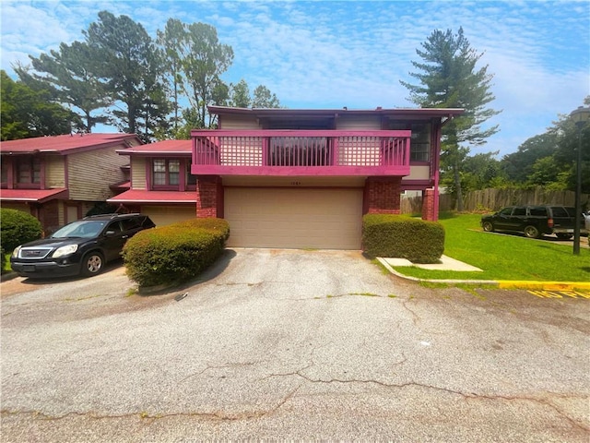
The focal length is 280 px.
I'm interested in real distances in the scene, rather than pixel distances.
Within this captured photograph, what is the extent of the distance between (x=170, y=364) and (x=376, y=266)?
5697 mm

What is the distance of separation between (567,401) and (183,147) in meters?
16.0

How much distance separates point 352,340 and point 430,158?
1132 centimetres

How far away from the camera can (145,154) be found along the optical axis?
13898 mm

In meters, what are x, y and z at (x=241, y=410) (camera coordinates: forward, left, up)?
(2.50, 0.47, -1.67)

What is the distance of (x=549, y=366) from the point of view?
3146mm

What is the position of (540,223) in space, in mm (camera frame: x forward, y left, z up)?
(13484, -11737, -110)

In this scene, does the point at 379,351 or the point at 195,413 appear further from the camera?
the point at 379,351

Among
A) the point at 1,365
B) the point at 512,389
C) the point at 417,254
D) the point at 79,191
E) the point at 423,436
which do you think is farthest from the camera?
the point at 79,191

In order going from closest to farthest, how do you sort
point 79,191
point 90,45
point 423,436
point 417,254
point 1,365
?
point 423,436
point 1,365
point 417,254
point 79,191
point 90,45

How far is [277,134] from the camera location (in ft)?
31.9

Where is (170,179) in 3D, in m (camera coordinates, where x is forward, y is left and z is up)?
(14.33, 6.34, 2.13)

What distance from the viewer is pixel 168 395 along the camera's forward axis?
2713 millimetres

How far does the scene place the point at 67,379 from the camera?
3.04m

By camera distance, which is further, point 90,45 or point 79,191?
point 90,45

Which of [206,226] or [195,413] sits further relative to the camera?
[206,226]

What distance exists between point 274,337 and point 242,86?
31.8m

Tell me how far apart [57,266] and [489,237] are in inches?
646

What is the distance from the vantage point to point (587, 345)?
11.9ft

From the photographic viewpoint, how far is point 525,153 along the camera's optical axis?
4412 centimetres

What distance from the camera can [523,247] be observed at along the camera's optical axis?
1057 centimetres

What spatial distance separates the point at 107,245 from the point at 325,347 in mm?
8003

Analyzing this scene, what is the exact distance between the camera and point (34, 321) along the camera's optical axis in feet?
16.2
